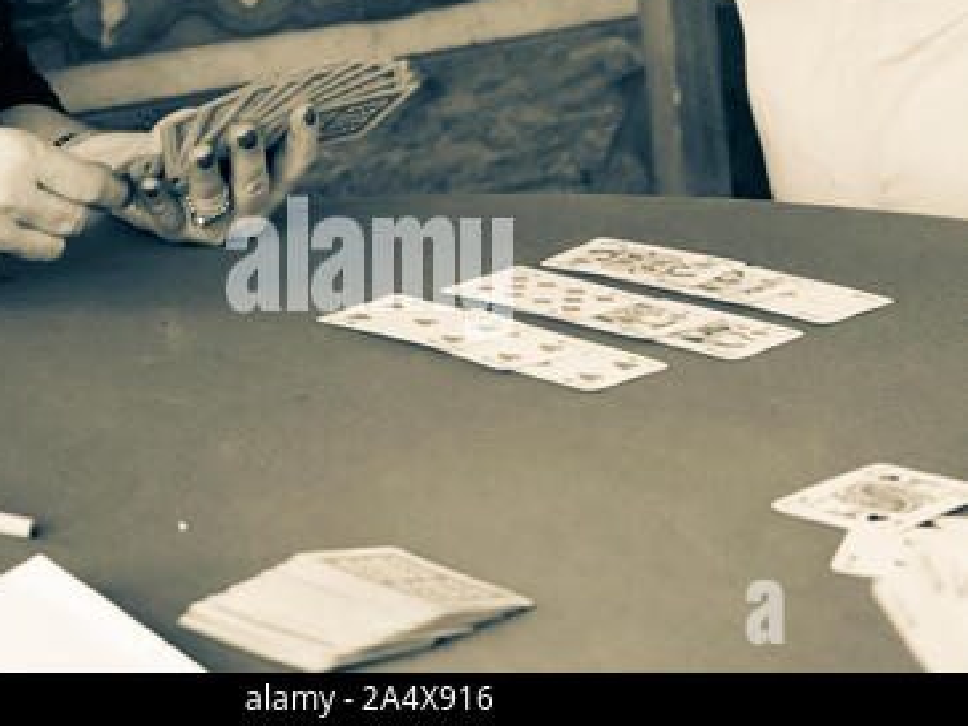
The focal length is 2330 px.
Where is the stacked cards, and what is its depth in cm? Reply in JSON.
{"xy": [719, 280], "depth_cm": 96.4}
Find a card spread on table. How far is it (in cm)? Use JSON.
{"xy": [626, 312], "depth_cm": 93.7}
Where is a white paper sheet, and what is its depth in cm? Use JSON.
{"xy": [38, 628], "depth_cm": 73.4}
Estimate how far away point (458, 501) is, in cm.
79.3
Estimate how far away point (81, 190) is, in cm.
102.5
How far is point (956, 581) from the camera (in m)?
0.713
